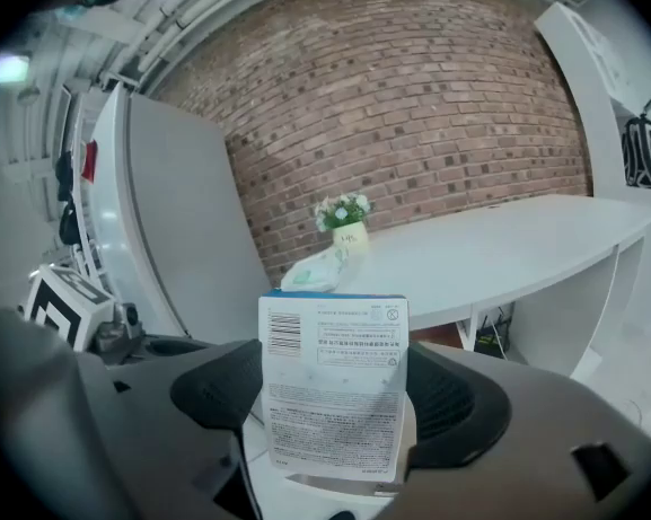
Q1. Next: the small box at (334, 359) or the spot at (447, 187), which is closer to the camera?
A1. small box at (334, 359)

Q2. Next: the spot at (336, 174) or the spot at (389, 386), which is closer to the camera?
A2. spot at (389, 386)

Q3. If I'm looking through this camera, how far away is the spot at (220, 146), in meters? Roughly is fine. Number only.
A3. 0.67

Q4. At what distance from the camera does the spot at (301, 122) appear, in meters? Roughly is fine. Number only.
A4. 0.66

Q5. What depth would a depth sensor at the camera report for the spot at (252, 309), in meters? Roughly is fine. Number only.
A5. 0.70

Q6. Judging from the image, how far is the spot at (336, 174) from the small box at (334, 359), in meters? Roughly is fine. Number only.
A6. 0.76

